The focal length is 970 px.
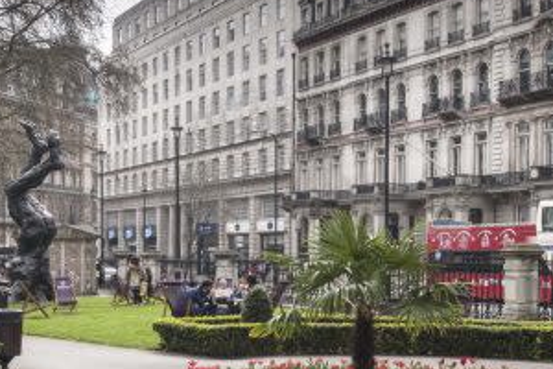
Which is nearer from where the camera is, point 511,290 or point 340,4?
point 511,290

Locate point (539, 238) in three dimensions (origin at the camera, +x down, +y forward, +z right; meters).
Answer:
(1.91, 34.77, 9.26)

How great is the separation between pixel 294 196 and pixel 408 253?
2042 inches

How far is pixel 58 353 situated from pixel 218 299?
7.35m

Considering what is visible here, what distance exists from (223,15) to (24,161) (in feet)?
125

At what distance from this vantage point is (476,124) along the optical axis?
50227 millimetres

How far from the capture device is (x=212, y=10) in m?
77.7

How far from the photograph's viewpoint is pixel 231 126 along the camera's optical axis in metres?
75.6

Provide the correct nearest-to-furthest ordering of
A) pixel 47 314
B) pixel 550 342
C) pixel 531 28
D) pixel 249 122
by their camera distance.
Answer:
pixel 550 342 → pixel 47 314 → pixel 531 28 → pixel 249 122

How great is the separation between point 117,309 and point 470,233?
13.5 metres

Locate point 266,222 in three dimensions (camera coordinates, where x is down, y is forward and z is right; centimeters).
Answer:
(270, 6967, -75)

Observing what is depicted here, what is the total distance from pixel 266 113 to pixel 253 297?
5217 centimetres

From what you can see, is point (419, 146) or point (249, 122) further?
point (249, 122)

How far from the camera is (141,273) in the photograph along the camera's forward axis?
106ft

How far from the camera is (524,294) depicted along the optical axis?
21.1m

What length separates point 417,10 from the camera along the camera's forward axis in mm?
54769

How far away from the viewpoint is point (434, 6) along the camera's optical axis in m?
53.5

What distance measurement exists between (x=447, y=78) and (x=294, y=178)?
55.5 ft

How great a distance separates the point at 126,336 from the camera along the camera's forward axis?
69.1 ft

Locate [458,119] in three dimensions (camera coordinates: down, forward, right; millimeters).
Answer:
(-3435, 51093, 9463)

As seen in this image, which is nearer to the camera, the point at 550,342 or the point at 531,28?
the point at 550,342

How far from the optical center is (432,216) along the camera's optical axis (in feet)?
168

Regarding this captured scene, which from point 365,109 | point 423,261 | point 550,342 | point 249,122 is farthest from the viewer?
point 249,122
